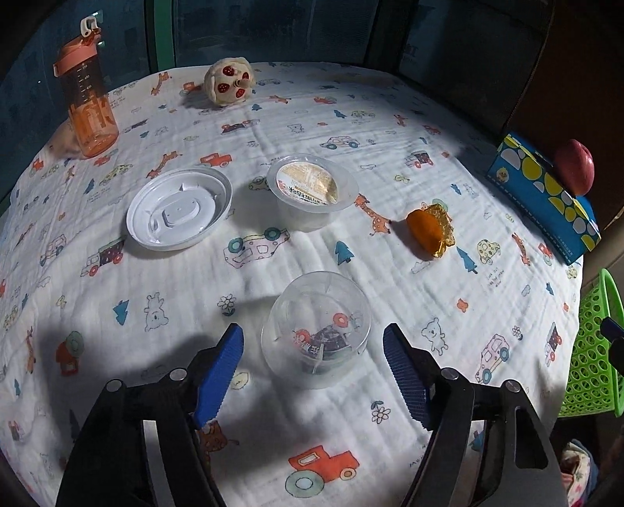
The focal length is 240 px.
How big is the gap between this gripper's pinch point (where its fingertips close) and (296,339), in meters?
0.019

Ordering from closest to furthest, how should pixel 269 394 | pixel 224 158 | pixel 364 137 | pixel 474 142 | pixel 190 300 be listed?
pixel 269 394
pixel 190 300
pixel 224 158
pixel 364 137
pixel 474 142

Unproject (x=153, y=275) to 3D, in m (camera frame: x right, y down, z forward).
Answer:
(-0.119, 0.008, 0.153)

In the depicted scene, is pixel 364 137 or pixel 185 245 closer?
pixel 185 245

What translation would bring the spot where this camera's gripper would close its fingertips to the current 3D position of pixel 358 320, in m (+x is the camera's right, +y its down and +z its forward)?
(0.031, 0.002, 0.024)

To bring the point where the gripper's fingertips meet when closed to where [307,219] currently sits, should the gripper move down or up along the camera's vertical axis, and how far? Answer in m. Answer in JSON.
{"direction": "up", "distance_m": 0.067}

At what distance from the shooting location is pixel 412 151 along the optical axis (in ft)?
0.930

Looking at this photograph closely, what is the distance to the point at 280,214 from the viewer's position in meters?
0.190

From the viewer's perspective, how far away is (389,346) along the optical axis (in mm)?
109

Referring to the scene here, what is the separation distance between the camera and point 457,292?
175 millimetres

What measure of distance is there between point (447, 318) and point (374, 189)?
0.459 ft

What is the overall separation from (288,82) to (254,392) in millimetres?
525

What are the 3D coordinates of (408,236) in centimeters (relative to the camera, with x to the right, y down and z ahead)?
(8.5, -2.5, 19.9)

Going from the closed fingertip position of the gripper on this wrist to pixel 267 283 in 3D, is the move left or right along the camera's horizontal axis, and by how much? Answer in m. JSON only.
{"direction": "left", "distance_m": 0.030}

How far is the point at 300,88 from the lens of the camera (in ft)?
1.233

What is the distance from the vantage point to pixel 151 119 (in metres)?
0.284

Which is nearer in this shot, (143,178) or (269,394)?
(269,394)

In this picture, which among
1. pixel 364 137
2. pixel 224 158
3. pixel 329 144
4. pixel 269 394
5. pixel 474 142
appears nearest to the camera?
pixel 269 394

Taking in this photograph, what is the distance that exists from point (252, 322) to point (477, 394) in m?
0.129

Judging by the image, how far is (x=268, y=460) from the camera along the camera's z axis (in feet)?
0.332

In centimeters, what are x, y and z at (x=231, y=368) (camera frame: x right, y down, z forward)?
(-3.4, 4.5, 9.3)

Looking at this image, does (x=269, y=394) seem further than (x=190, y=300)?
No

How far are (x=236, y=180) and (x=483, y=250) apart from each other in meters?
0.260

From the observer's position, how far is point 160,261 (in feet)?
0.523

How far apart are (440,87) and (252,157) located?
26.55 inches

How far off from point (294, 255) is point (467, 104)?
71.2 cm

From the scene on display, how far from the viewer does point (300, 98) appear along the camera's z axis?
342 millimetres
